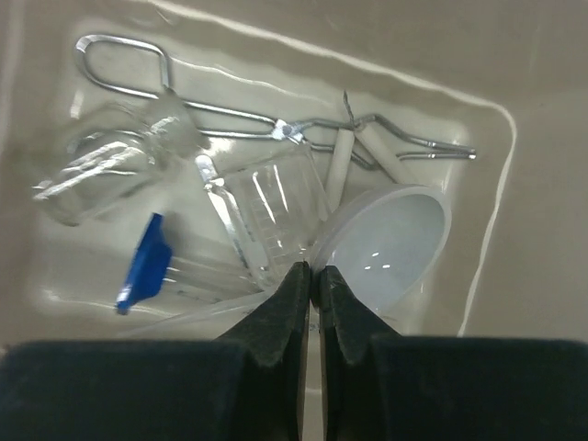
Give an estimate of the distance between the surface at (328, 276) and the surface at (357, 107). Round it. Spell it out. Sixteen centimetres.
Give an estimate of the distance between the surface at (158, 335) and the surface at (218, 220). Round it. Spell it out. Eight centimetres.
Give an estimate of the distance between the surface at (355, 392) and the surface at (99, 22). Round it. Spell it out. Twenty-five centimetres.
